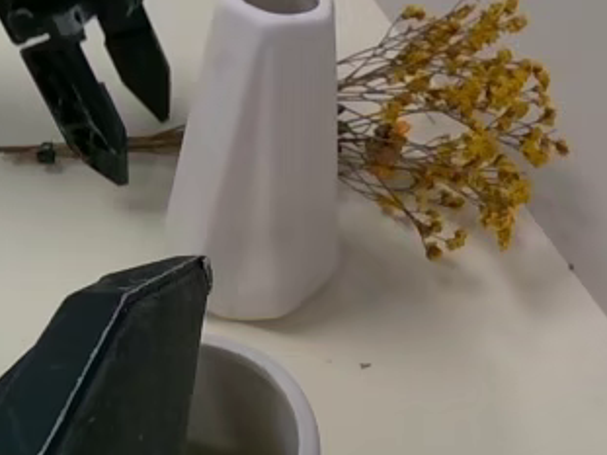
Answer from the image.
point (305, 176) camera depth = 315 mm
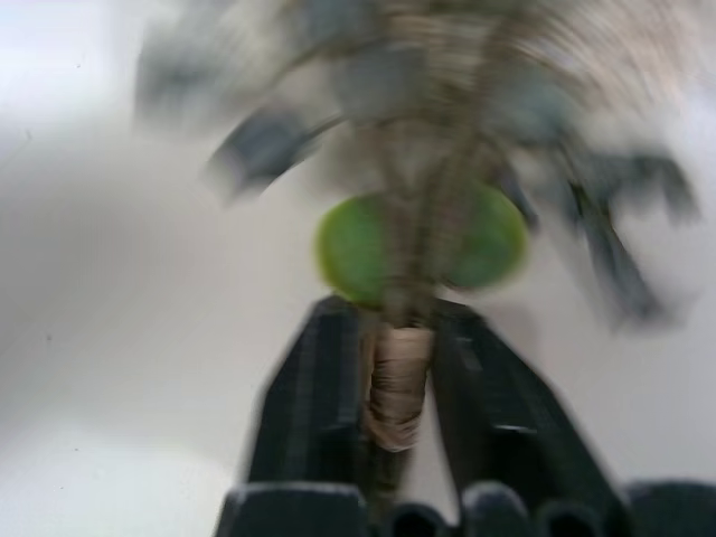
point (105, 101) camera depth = 130 mm
